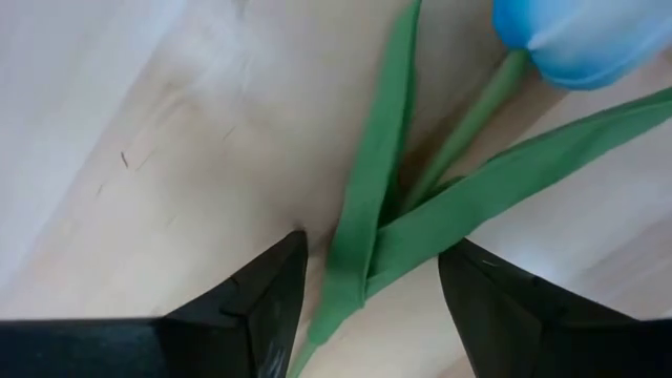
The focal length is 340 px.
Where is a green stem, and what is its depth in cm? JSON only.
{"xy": [502, 85], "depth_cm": 8.1}
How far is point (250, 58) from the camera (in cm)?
8.1
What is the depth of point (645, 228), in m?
0.10
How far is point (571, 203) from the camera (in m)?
0.10
